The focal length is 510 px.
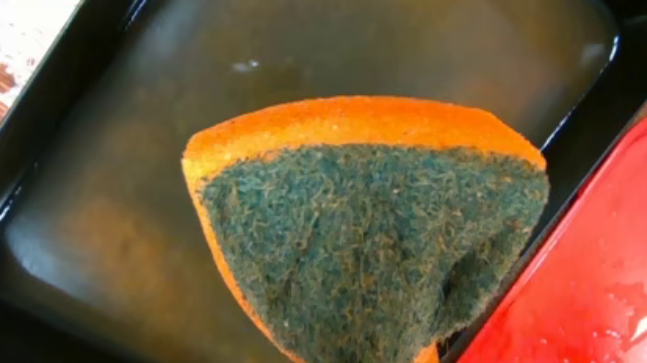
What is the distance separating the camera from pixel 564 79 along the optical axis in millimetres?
233

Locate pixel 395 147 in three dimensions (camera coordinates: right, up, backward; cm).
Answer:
(1.1, 0.5, -7.5)

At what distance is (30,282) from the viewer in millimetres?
227

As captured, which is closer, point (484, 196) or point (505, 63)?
point (484, 196)

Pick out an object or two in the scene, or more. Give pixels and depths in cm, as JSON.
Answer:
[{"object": "sponge", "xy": [365, 229], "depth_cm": 7.5}, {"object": "pan", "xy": [303, 39], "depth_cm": 22.1}]

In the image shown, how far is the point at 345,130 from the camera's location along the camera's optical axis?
0.256ft

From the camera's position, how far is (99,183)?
22.3 centimetres

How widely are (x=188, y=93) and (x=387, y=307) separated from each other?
0.550ft

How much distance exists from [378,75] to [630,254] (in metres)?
0.17

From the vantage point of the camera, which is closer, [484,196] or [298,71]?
[484,196]

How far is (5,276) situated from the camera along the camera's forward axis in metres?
0.23

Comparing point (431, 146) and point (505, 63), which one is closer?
point (431, 146)

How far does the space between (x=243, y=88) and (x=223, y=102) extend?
10 mm

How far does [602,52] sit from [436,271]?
0.21 metres

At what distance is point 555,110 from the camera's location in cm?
23.6

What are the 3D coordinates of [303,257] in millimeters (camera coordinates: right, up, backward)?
(-3, -11, -77)

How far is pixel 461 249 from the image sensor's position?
77 mm

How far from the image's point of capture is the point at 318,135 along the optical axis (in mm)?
77
